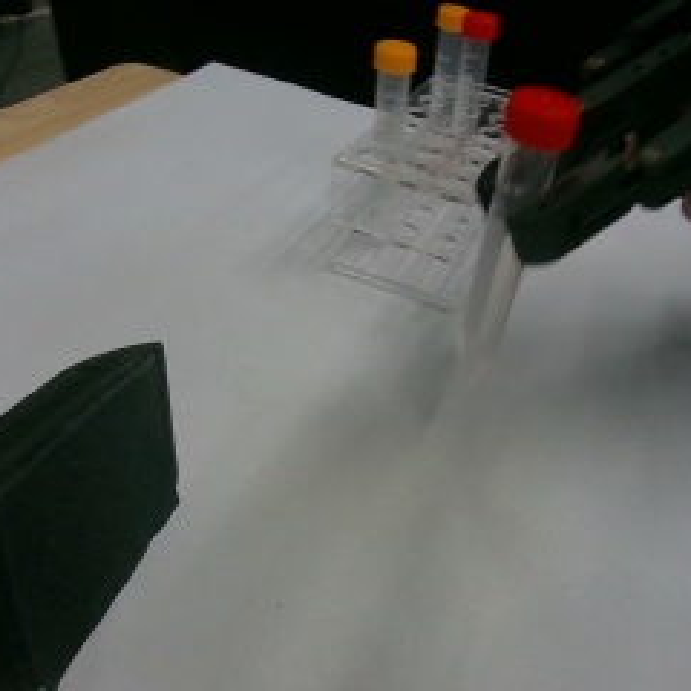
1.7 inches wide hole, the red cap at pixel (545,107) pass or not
Yes.
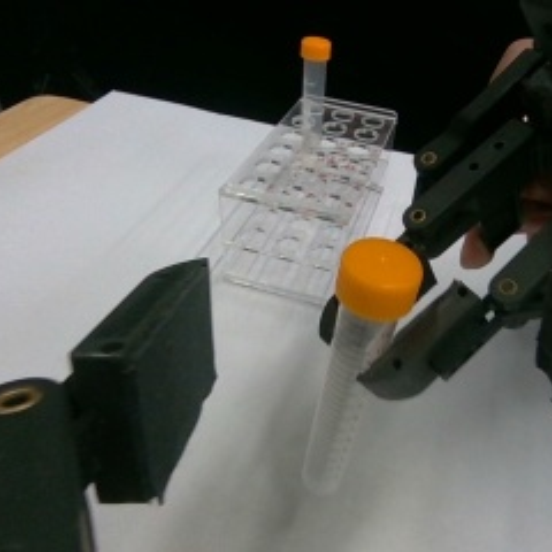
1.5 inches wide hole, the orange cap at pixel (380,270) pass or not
Yes.
